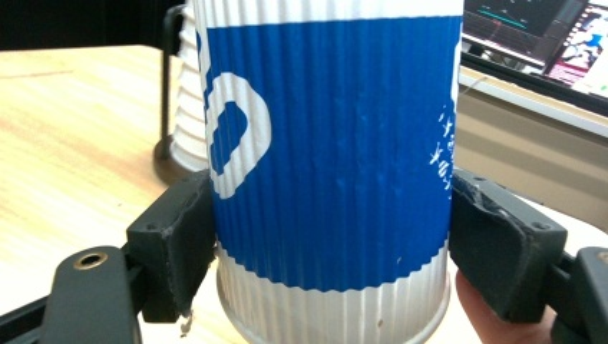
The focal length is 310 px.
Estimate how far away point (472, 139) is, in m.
1.433
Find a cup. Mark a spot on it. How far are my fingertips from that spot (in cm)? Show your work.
Where the fingertips would meet: at (327, 189), depth ≈ 11.2 cm
Cup: at (330, 165), depth ≈ 5.9 cm
Forward = object depth − fingertip depth = 5.9 − 11.2 = -5.3 cm
Right of the fingertips ≈ -0.4 cm
Down from the fingertips ≈ -0.8 cm
Straight-line distance = √(forward² + right² + down²) = √((-5.3)² + (-0.4)² + (-0.8)²) = 5.4 cm
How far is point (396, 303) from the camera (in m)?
0.071
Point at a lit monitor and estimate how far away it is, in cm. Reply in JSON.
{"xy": [545, 36], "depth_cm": 147.1}
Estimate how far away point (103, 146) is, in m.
0.273
